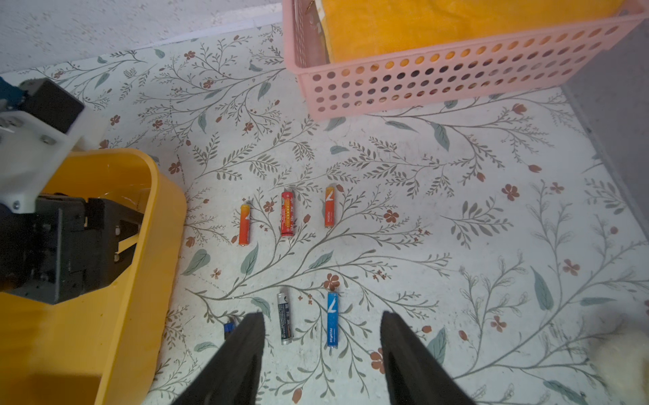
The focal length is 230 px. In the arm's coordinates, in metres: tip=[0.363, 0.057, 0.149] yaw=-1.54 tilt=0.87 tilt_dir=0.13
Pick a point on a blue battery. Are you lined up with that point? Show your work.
Blue battery: pixel (332, 300)
Spot straight below the gripper: (339, 313)
Gap right in the picture: about -0.007 m
Gap up in the picture: about 0.010 m
Picture right, in the arm's axes = (cos(yaw), sin(yaw)) = (cos(-1.54), sin(-1.54)) = (0.031, -1.000)
Picture up, in the arm's axes = (-sin(yaw), cos(yaw)) = (1.000, 0.031)
Move = gap right * picture right + gap up * picture up = -0.007 * (0.031, -1.000) + 0.010 * (1.000, 0.031) = (0.010, 0.007) m
Goal = tip + move = (0.363, 0.057) + (0.010, 0.007) = (0.373, 0.064) m
Length of the move = sqrt(0.010^2 + 0.007^2) = 0.012 m
Lined up (within 0.02 m)? 0.012 < 0.02, so yes
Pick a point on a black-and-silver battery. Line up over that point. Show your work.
Black-and-silver battery: pixel (282, 298)
Spot straight below the gripper: (339, 313)
Gap right in the picture: about -0.056 m
Gap up in the picture: about 0.012 m
Picture right, in the arm's axes = (cos(yaw), sin(yaw)) = (cos(-1.54), sin(-1.54)) = (0.031, -1.000)
Picture up, in the arm's axes = (-sin(yaw), cos(yaw)) = (1.000, 0.031)
Move = gap right * picture right + gap up * picture up = -0.056 * (0.031, -1.000) + 0.012 * (1.000, 0.031) = (0.010, 0.056) m
Goal = tip + move = (0.363, 0.057) + (0.010, 0.056) = (0.373, 0.113) m
Length of the move = sqrt(0.010^2 + 0.056^2) = 0.057 m
Lined up before moving (within 0.02 m)? 0.057 >= 0.02, so no
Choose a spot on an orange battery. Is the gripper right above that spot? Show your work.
Orange battery: pixel (244, 225)
Spot straight below the gripper: (339, 313)
Gap right in the picture: about -0.105 m
Gap up in the picture: about 0.082 m
Picture right, in the arm's axes = (cos(yaw), sin(yaw)) = (cos(-1.54), sin(-1.54)) = (0.031, -1.000)
Picture up, in the arm's axes = (-sin(yaw), cos(yaw)) = (1.000, 0.031)
Move = gap right * picture right + gap up * picture up = -0.105 * (0.031, -1.000) + 0.082 * (1.000, 0.031) = (0.079, 0.108) m
Goal = tip + move = (0.363, 0.057) + (0.079, 0.108) = (0.442, 0.165) m
Length of the move = sqrt(0.079^2 + 0.108^2) = 0.134 m
Lined up (within 0.02 m)? 0.134 >= 0.02, so no
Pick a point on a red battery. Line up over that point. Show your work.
Red battery: pixel (287, 196)
Spot straight below the gripper: (339, 313)
Gap right in the picture: about -0.056 m
Gap up in the picture: about 0.111 m
Picture right, in the arm's axes = (cos(yaw), sin(yaw)) = (cos(-1.54), sin(-1.54)) = (0.031, -1.000)
Picture up, in the arm's axes = (-sin(yaw), cos(yaw)) = (1.000, 0.031)
Move = gap right * picture right + gap up * picture up = -0.056 * (0.031, -1.000) + 0.111 * (1.000, 0.031) = (0.109, 0.059) m
Goal = tip + move = (0.363, 0.057) + (0.109, 0.059) = (0.472, 0.116) m
Length of the move = sqrt(0.109^2 + 0.059^2) = 0.124 m
Lined up before moving (within 0.02 m)? 0.124 >= 0.02, so no
